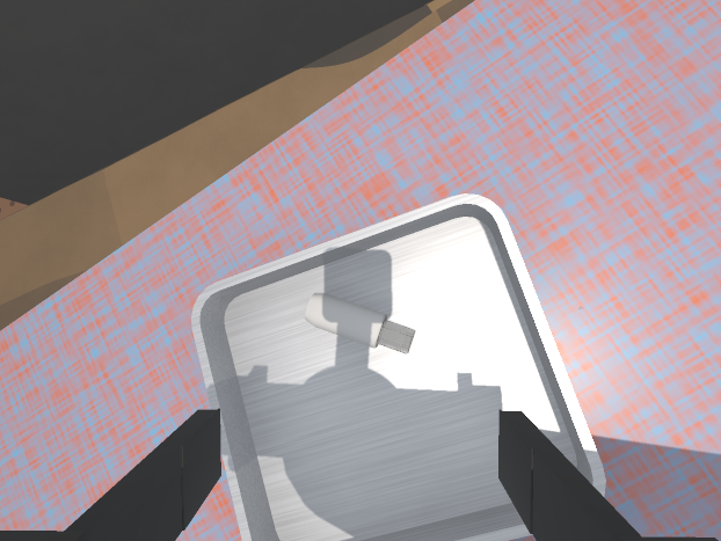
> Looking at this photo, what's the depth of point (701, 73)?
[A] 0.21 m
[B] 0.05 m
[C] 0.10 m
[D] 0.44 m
A
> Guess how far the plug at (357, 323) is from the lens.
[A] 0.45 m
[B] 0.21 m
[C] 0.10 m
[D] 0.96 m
B
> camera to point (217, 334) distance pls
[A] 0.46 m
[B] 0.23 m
B
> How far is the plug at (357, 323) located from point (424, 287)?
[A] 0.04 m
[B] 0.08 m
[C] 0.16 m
A
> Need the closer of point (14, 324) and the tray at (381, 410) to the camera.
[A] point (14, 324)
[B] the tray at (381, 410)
B
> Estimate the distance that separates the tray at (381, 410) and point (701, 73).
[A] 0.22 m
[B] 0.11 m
A
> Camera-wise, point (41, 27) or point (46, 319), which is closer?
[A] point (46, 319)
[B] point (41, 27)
A
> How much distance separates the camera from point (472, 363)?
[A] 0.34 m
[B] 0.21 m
B
